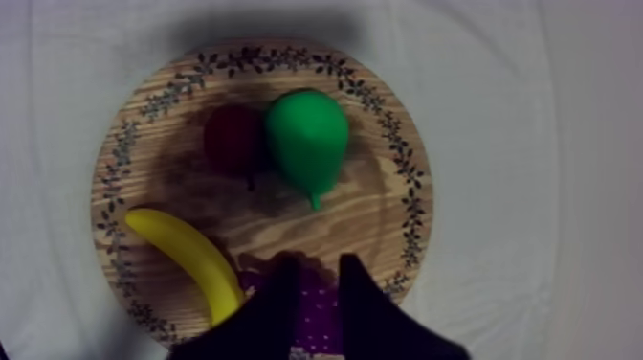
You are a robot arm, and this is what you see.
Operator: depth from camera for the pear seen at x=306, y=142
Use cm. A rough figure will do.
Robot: Roughly 27 centimeters.
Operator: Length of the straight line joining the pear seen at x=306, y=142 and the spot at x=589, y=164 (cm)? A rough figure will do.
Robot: About 42 centimeters, straight-line.
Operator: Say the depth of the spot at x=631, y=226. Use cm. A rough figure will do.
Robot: It's roughly 49 centimeters from the lens.
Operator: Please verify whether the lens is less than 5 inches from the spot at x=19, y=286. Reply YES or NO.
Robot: NO.
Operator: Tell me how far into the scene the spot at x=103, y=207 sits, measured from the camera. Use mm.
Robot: 265 millimeters from the camera.
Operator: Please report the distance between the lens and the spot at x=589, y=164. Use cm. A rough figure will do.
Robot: About 43 centimeters.
